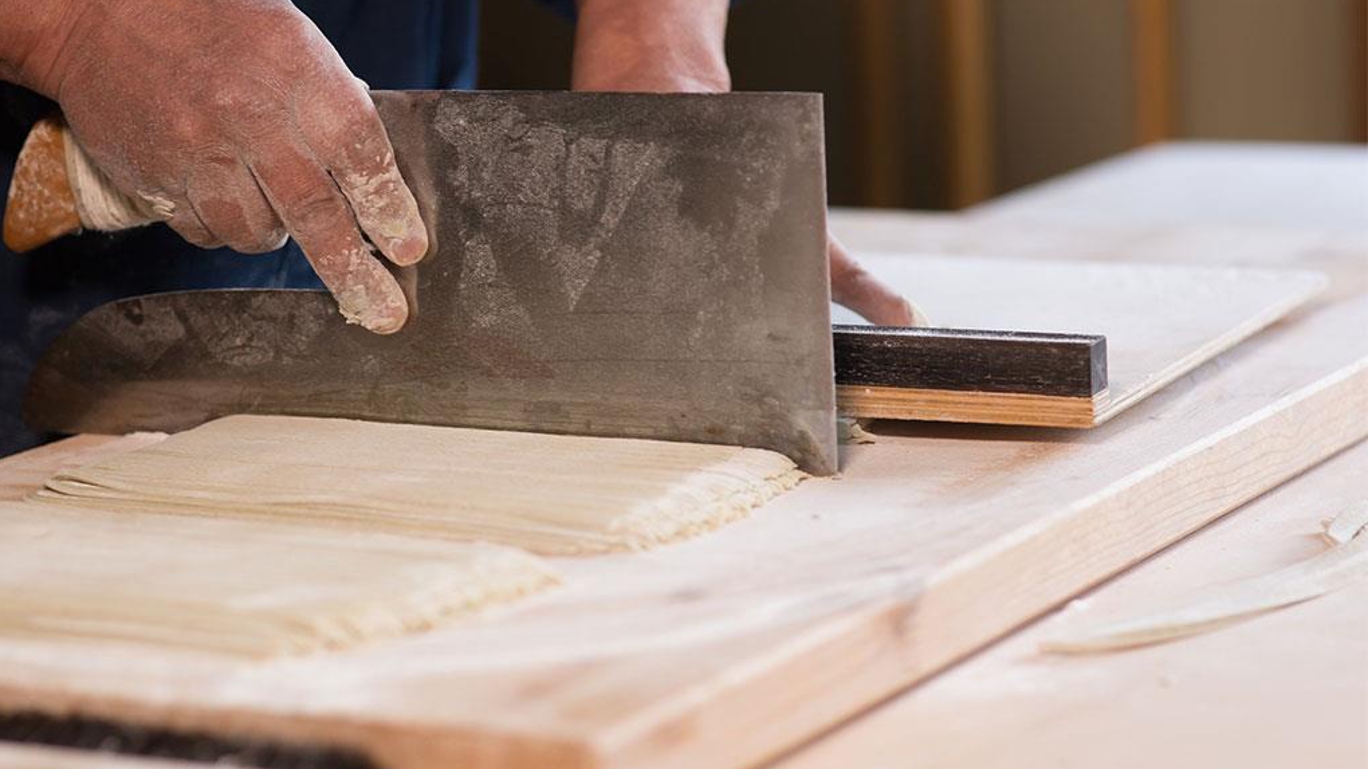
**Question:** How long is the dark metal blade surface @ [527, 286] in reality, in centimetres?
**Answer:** 30.2

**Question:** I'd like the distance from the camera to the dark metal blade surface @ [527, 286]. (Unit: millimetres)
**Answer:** 1237

